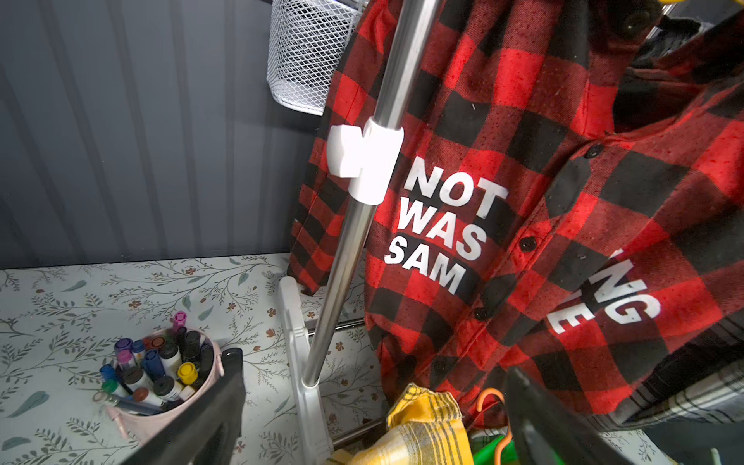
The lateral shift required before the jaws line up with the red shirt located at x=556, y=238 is 15.7 centimeters right.
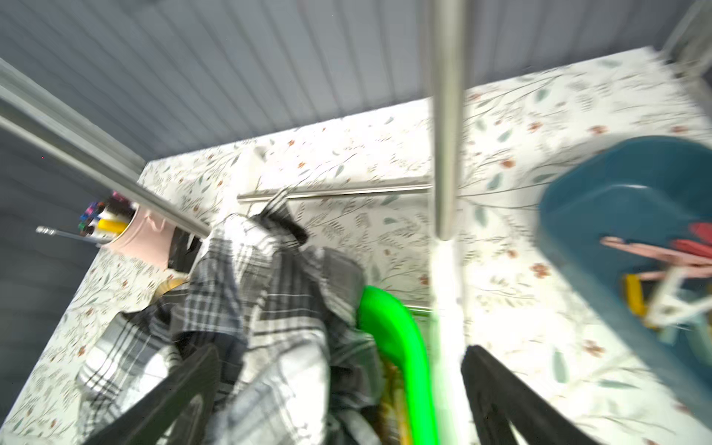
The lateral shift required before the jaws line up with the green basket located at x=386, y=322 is 3.8 centimeters right.
